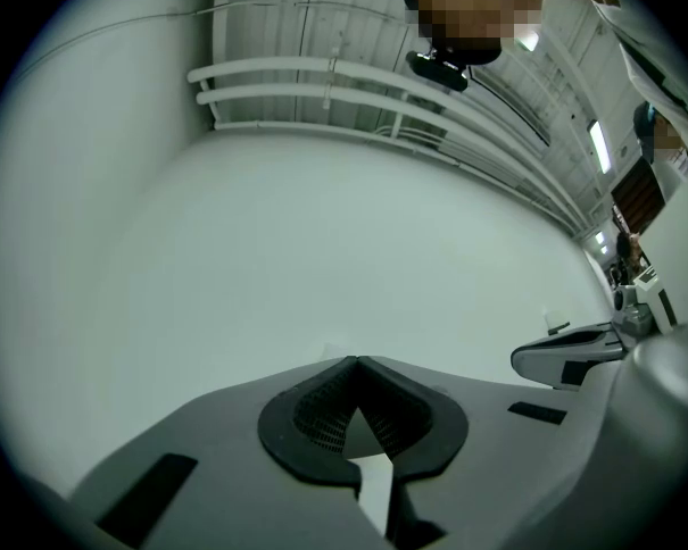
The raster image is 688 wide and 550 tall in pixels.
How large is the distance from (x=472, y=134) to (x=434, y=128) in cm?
29.2

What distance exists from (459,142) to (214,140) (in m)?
1.787

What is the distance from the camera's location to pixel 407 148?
1.017m

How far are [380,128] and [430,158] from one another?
45.1 cm

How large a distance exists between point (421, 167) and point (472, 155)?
0.597 m

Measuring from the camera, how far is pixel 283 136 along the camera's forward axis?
912 millimetres

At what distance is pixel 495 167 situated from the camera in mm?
1117

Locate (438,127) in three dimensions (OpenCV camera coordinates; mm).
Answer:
(711, -1128, 961)

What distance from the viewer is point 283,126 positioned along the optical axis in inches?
34.19

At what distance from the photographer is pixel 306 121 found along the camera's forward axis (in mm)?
1069

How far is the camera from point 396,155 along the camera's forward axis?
1.048 metres

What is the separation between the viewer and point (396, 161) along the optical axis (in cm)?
98.9

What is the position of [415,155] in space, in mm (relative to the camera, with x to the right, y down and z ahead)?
(534, -906, 1077)

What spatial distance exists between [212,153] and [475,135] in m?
1.778

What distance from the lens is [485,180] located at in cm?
119.3

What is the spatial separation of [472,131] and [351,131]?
0.918 m

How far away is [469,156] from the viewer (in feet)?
3.528

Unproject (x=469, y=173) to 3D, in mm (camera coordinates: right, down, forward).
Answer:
(1086, -892, 1160)
